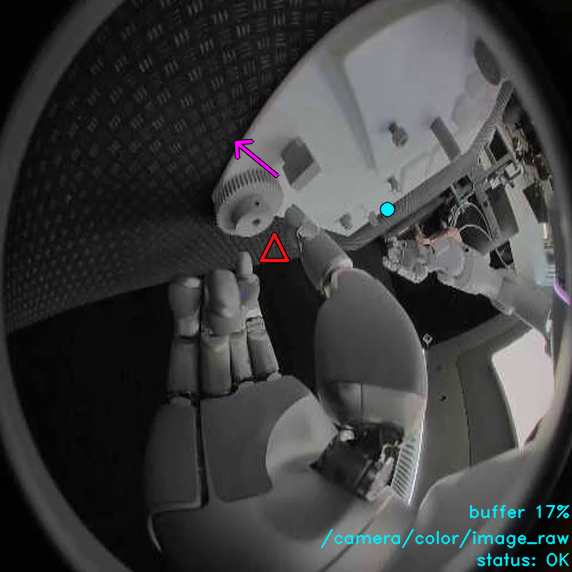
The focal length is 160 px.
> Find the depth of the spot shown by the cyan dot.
35.6 cm.
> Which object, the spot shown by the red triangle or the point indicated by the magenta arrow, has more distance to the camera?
The spot shown by the red triangle.
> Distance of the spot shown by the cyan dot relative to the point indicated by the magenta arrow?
42.4 cm.
